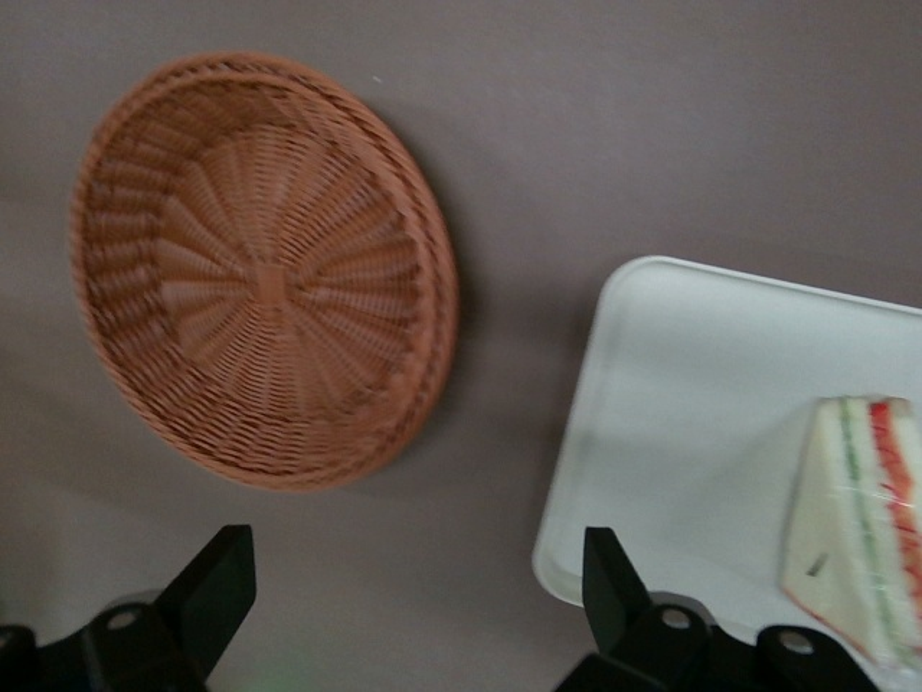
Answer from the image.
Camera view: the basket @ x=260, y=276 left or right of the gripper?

left

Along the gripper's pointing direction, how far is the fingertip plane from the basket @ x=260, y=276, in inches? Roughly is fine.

approximately 10 inches

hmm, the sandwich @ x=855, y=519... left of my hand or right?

right

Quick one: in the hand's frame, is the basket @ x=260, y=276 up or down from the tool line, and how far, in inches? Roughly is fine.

up by 3 inches

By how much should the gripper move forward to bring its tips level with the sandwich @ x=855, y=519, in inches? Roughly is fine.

approximately 5 inches

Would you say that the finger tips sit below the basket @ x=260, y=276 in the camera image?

yes

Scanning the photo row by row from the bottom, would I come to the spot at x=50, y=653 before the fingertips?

yes

